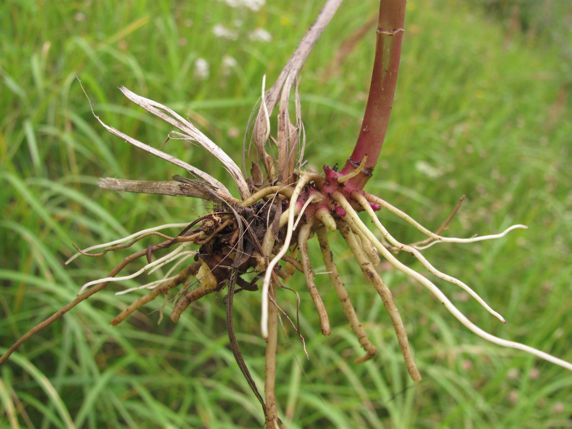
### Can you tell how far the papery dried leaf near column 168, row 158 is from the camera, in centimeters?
16.0cm

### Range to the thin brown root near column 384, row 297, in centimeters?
17.5cm

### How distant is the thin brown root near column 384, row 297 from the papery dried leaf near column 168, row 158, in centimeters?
6.9cm

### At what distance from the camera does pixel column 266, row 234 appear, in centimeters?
16.6cm

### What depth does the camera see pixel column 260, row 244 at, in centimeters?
16.6cm

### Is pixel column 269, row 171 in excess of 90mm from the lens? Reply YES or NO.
YES

